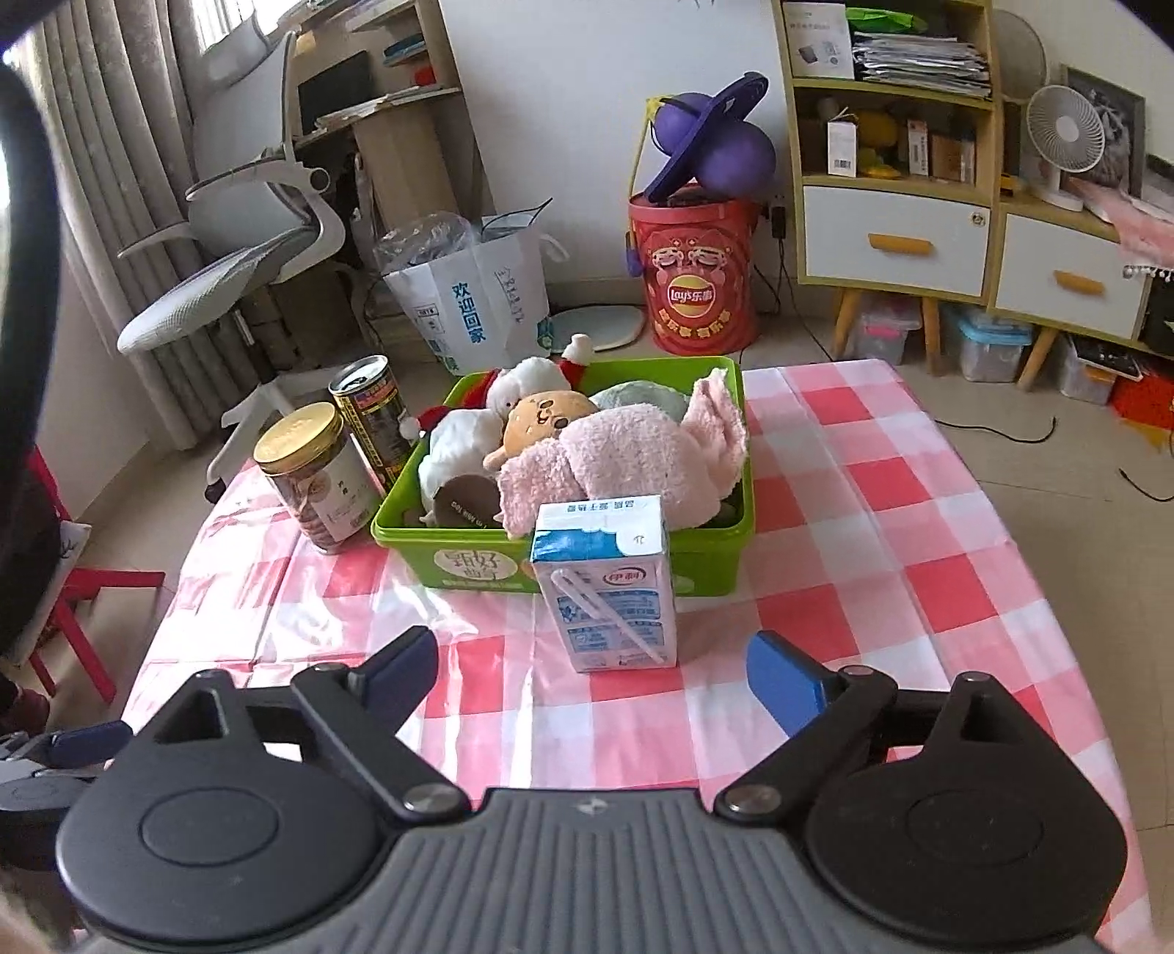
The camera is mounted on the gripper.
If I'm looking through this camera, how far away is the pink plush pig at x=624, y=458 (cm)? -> Its depth is about 27.5 cm.
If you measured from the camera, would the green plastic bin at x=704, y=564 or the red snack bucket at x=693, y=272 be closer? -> The green plastic bin, it seems.
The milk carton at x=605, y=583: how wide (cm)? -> Somewhere near 6.2 cm.
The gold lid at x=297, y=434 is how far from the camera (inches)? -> The camera is 15.4 in from the gold lid at x=297, y=434.
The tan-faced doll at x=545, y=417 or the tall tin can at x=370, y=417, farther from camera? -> My answer is the tall tin can.
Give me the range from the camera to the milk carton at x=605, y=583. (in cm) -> I'd estimate 25.7 cm.
